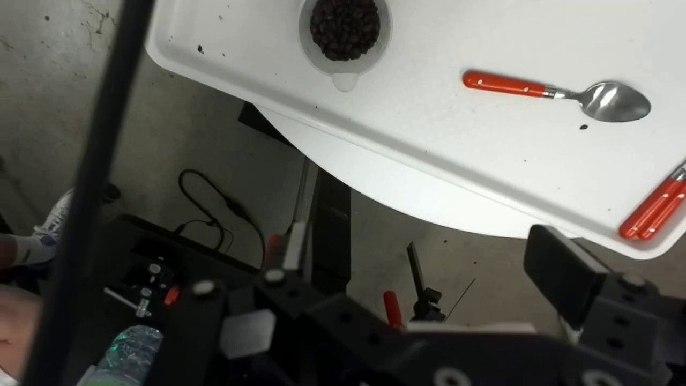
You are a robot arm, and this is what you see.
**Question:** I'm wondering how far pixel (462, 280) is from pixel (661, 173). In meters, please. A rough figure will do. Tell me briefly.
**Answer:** Just about 1.12 m.

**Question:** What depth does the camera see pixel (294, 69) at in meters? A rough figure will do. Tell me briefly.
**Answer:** About 0.42 m from the camera.

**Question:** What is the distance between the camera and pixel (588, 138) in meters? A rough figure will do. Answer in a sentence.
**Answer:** Its depth is about 0.45 m.

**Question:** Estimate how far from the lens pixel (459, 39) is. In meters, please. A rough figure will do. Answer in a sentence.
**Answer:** It's roughly 0.41 m from the lens.

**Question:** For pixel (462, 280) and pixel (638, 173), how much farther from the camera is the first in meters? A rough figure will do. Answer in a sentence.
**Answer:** The gap is 1.05 m.

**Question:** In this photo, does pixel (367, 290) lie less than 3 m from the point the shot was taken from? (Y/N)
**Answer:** Y

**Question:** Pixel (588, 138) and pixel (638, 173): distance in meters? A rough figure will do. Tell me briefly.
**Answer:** approx 0.08 m

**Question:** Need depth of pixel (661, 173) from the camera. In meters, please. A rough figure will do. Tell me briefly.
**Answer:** 0.47 m from the camera.

